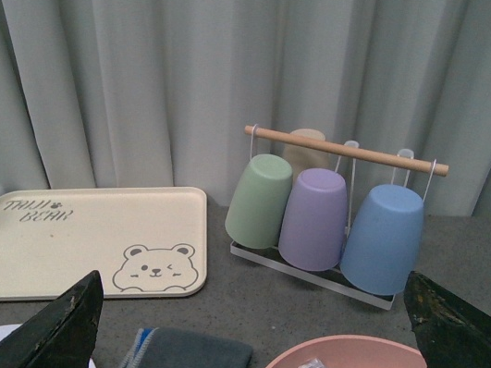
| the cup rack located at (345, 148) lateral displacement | Right: 157 mm. |
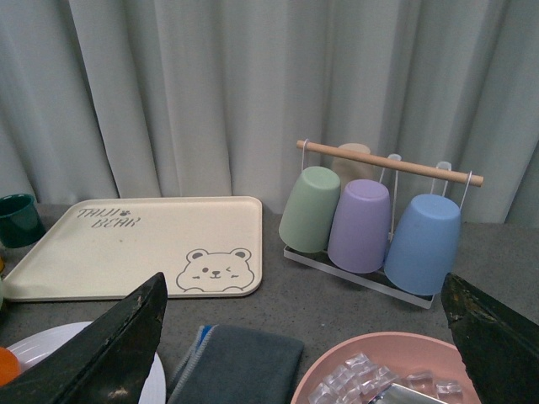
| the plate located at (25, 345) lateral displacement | Left: 287 mm. |
